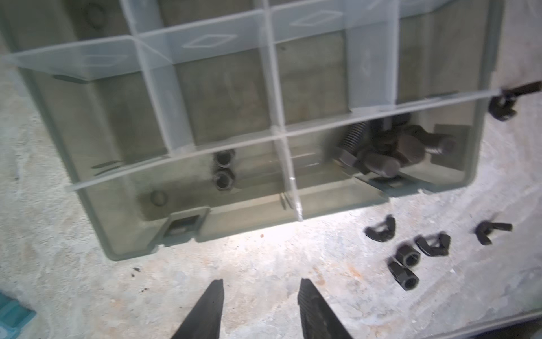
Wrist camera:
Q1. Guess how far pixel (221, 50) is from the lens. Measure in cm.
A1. 14.4

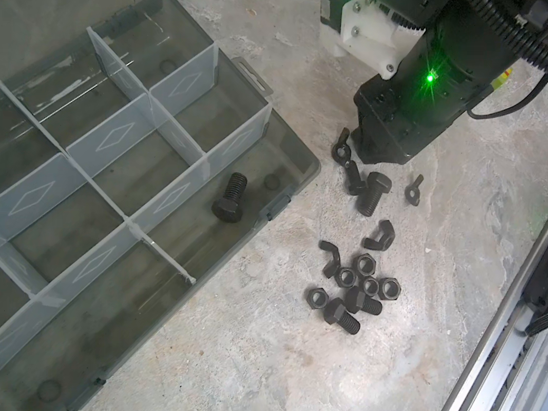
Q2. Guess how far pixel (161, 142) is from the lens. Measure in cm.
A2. 34.4

